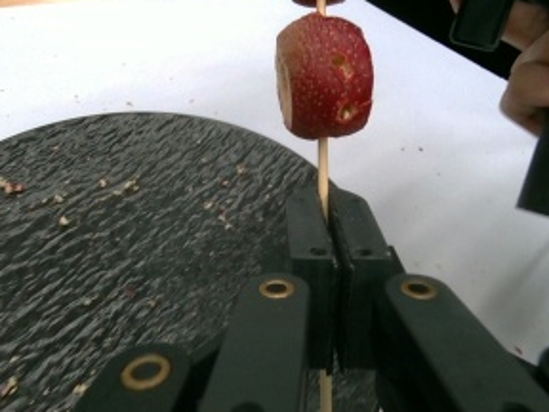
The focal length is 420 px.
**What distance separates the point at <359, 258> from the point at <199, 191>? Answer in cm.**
15.4 centimeters

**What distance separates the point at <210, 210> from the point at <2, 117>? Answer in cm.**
14.5 centimeters

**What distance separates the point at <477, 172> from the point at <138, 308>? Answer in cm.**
24.7 centimeters

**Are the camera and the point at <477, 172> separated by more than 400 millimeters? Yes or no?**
no

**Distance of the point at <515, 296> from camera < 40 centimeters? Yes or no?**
yes

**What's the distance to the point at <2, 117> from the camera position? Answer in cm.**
24.8 centimeters

